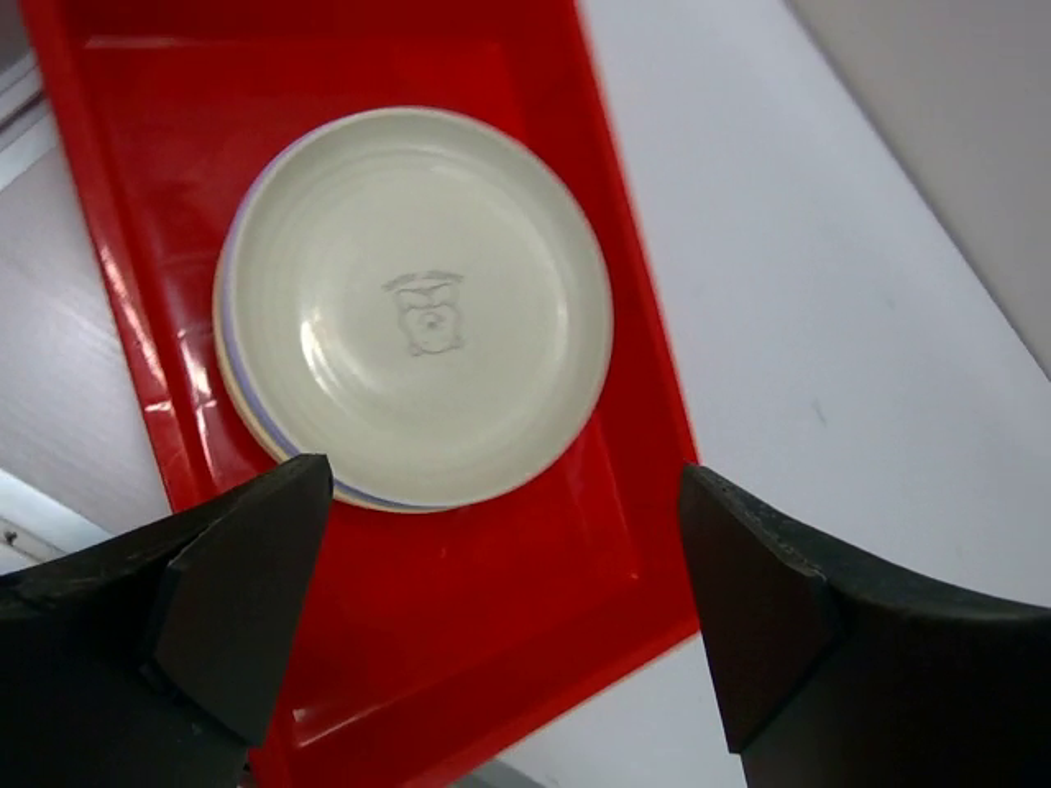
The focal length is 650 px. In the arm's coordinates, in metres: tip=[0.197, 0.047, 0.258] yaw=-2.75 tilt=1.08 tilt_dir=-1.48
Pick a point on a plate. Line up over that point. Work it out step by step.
Plate: at (414, 311)
Going straight down, the gripper lands at: (302, 471)
Offset right in the image ≈ 0.038 m
Offset up in the image ≈ 0.083 m
Image right, in the arm's axes = (cos(yaw), sin(yaw)) = (cos(-2.75), sin(-2.75)) = (-0.924, -0.382)
Image up, in the arm's axes = (-sin(yaw), cos(yaw)) = (0.382, -0.924)
Move = offset right · image right + offset up · image up = 0.038 · (-0.924, -0.382) + 0.083 · (0.382, -0.924) = (-0.003, -0.091) m
Goal = tip + move = (0.197, 0.047) + (-0.003, -0.091) = (0.194, -0.044) m
Length of the move = √((-0.003)² + (-0.091)²) = 0.091 m
Lined up before the move (within 0.02 m)? 0.091 ≥ 0.02, so no
